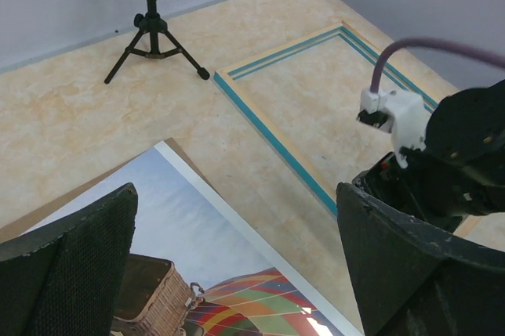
**Question:** what's the forward distance to the brown cardboard board at x=52, y=207 from the fingertips along the gripper's axis
Report lengths in centimeters. Round it.
**Answer:** 13 cm

**Question:** Is the brown cardboard board at x=52, y=207 left or right of the robot hand?
**Answer:** left

